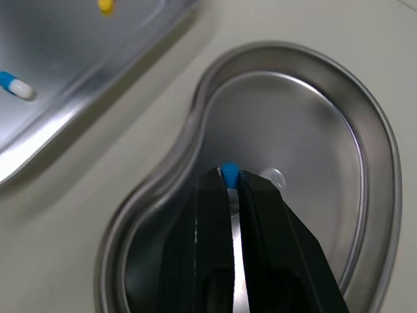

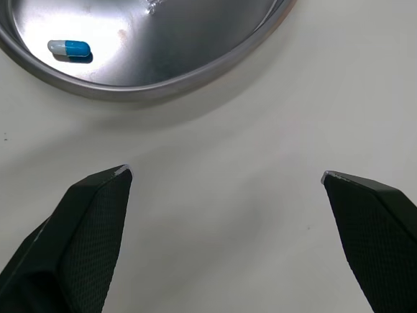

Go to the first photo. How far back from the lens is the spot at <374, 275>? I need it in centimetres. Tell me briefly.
Relative to the camera, the spot at <374, 275> sits at a depth of 13.5 centimetres.
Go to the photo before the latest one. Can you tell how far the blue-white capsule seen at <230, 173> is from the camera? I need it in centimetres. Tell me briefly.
Along the camera's viewing axis, the blue-white capsule seen at <230, 173> is 10.0 centimetres out.
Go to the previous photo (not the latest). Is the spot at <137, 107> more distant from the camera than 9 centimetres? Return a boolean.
True
